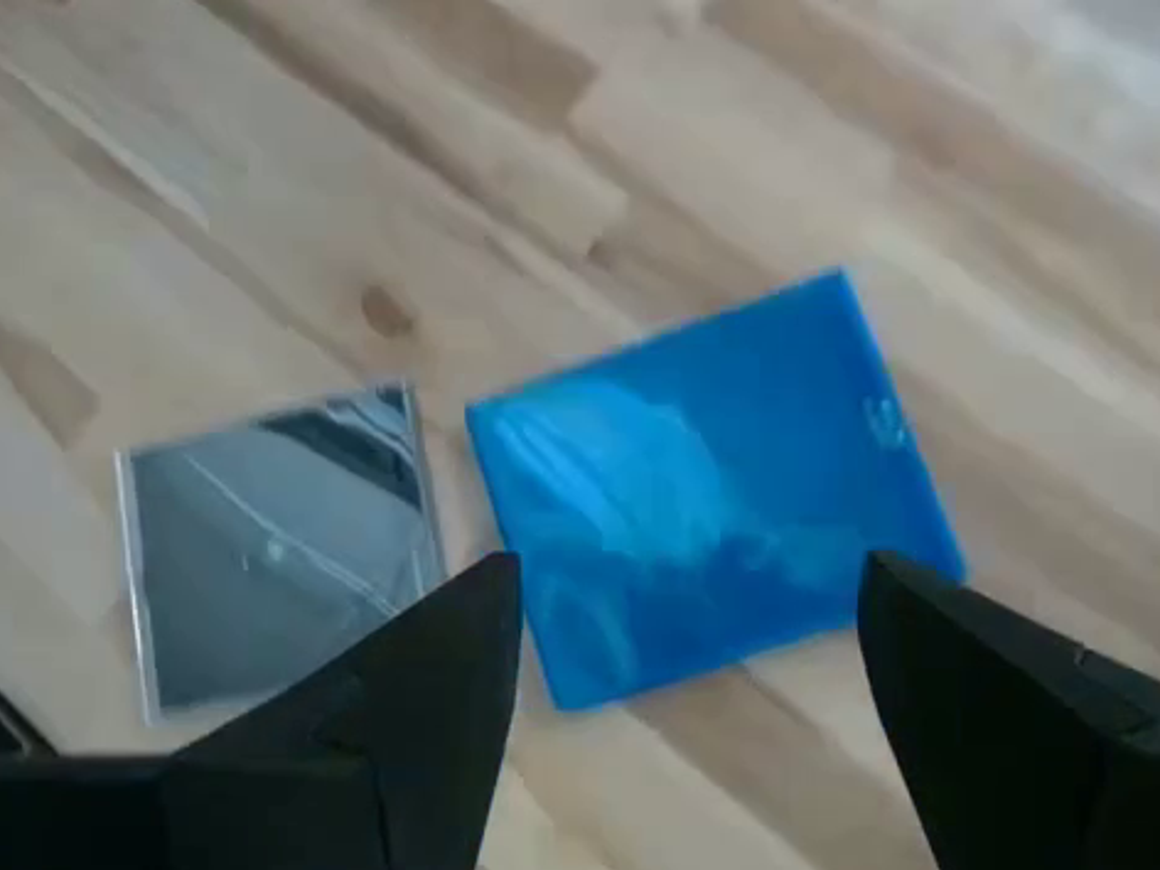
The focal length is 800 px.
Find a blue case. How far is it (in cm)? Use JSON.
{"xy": [704, 465], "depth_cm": 33.0}
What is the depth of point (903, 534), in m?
0.32
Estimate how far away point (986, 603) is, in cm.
8.5
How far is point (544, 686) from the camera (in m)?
0.34
